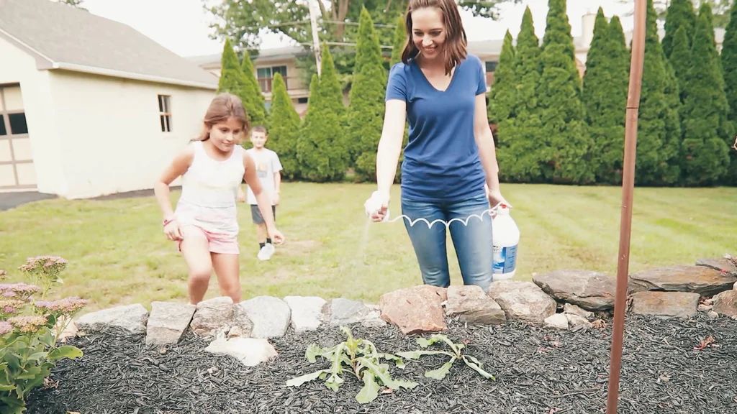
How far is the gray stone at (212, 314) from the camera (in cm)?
239.7
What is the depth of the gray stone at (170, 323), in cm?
232.0
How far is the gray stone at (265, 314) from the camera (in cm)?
246.7
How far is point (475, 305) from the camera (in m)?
2.398
